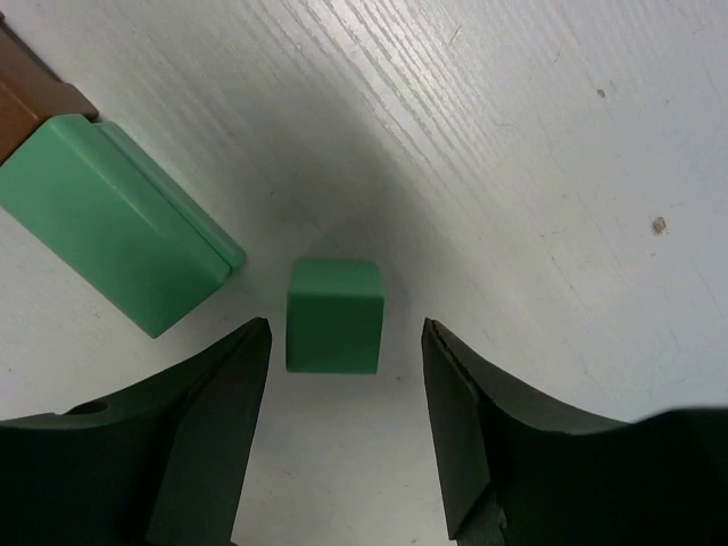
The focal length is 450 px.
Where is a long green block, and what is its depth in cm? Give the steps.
Pixel: (82, 196)
Opposite edges: (73, 268), (149, 181)
Size in pixels = sqrt((149 - 73)^2 + (268 - 181)^2) = 116 px
True size: about 3.2 cm
Distance from the camera = focal length * true size / size in pixels = 450 * 3.2 / 116 = 12.4 cm
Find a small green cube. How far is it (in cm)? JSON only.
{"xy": [334, 319], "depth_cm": 13.7}
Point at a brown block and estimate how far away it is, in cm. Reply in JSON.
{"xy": [34, 96], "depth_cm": 11.3}
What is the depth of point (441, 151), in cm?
14.8
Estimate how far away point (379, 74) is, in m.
0.14
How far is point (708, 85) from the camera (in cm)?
14.6
